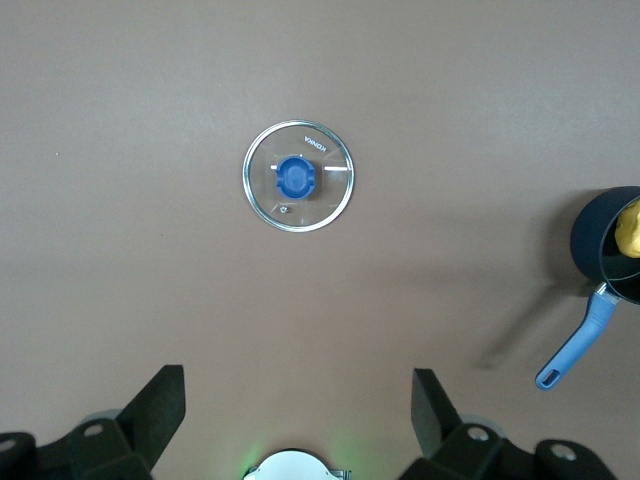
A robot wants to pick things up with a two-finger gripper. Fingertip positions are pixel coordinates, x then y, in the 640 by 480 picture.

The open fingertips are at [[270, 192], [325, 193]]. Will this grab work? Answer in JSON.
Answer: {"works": true}

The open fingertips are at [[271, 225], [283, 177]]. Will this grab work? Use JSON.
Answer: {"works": false, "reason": "finger_hits_object"}

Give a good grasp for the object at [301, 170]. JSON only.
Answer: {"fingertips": [[289, 150], [307, 202]]}

